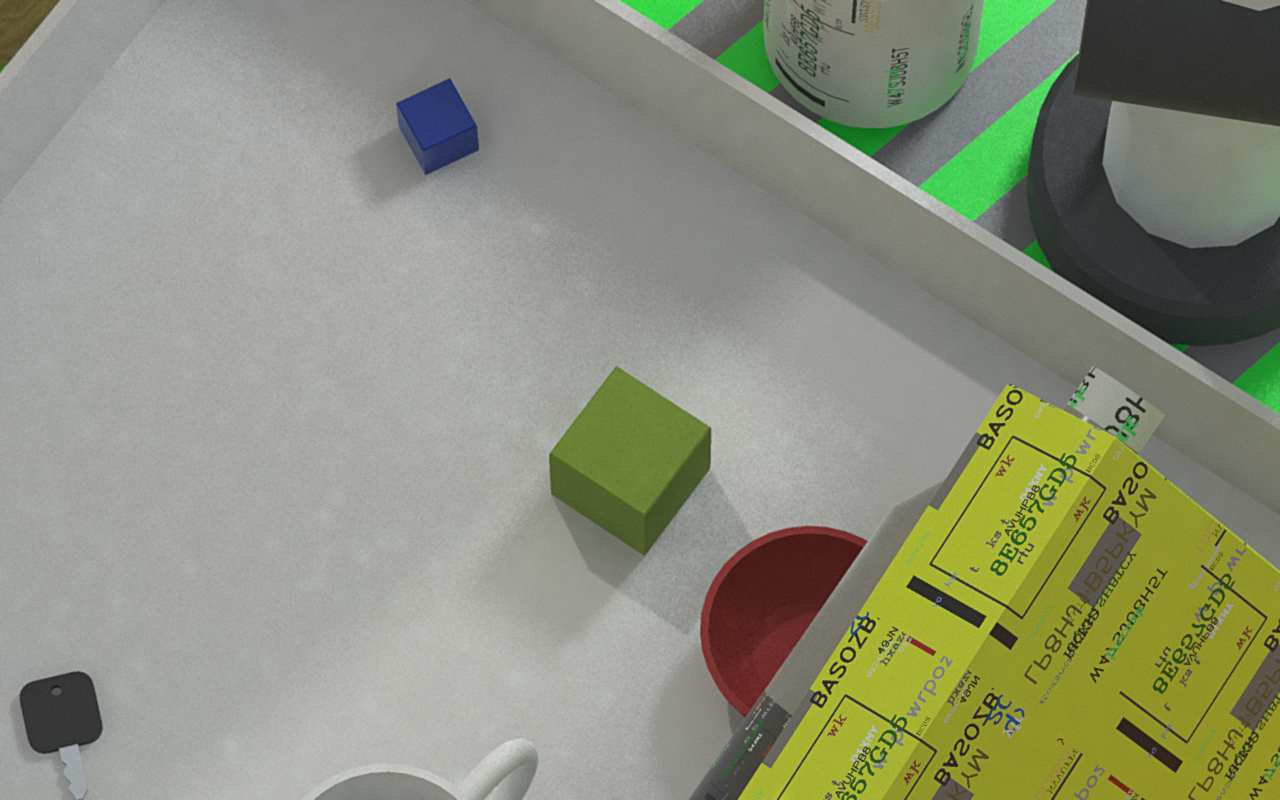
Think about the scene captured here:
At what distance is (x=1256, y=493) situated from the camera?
1851 millimetres

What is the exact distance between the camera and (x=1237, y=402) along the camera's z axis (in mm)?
1794

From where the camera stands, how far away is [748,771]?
1697mm

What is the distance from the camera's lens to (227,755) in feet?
5.977

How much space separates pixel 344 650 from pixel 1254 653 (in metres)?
0.356

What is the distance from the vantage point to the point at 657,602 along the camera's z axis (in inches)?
72.55

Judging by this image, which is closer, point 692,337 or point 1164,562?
point 1164,562

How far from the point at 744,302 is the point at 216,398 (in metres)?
0.201

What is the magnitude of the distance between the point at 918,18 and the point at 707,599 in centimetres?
22.5

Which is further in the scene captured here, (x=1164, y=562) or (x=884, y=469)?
(x=884, y=469)

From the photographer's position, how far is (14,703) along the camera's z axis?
1.829 metres

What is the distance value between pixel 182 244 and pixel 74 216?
0.141ft

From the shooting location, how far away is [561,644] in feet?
6.027

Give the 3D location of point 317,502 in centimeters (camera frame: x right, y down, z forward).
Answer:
(-11.9, 3.8, 185.8)

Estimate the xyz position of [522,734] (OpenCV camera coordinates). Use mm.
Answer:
(-43, 122, 1824)

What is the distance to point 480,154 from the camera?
1.910 m
